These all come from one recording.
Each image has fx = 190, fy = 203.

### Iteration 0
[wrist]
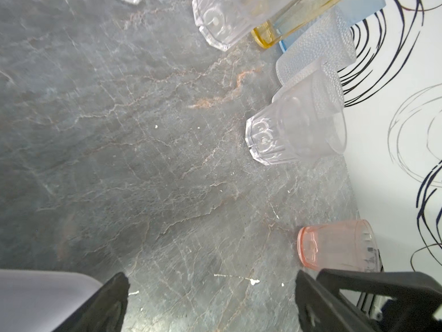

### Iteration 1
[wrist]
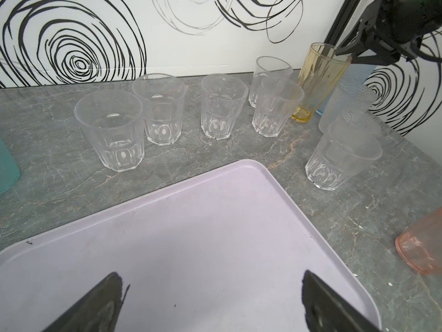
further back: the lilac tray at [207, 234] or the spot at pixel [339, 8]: The spot at pixel [339, 8].
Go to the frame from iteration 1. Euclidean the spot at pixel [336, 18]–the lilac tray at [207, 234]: 0.766 meters.
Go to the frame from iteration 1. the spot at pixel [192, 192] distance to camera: 0.300 meters.

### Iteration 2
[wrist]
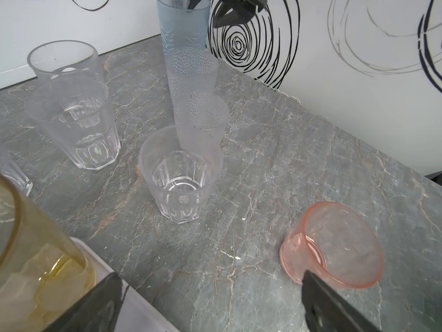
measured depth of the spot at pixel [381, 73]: 0.372 meters.
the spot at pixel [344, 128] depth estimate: 0.460 meters.
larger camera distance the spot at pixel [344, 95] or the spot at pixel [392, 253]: The spot at pixel [344, 95].

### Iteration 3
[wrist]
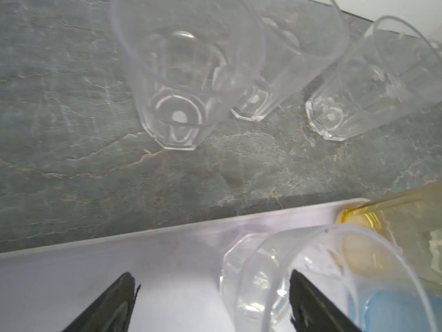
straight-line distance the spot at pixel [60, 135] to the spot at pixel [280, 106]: 0.220 meters.
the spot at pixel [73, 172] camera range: 0.142 meters.

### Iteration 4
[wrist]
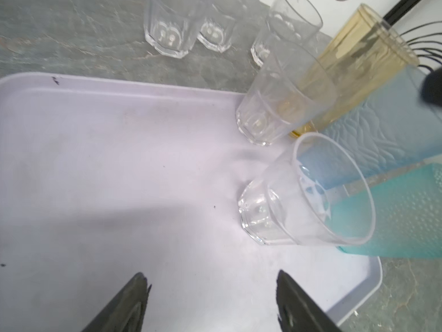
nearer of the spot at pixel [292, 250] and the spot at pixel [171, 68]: The spot at pixel [292, 250].
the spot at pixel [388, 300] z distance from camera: 0.259 meters.

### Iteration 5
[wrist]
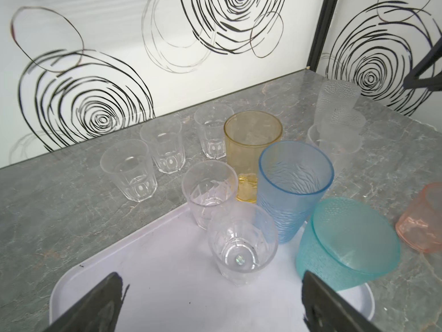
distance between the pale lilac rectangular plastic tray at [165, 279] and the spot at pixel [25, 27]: 0.542 meters.
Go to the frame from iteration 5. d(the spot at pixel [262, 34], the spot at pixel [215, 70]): 0.184 meters.
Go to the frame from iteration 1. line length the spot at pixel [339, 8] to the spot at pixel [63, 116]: 0.818 meters.
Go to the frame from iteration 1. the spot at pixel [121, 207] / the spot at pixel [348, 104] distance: 0.448 meters.
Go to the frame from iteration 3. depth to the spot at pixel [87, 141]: 0.153 meters.
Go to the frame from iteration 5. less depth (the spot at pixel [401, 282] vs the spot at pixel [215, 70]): The spot at pixel [401, 282].
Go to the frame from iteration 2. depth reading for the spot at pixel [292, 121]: 0.397 meters.
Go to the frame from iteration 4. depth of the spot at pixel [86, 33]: 0.213 meters.
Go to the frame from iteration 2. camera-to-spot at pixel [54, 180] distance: 0.249 meters.
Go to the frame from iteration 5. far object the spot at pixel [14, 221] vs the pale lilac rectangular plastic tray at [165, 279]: The spot at pixel [14, 221].
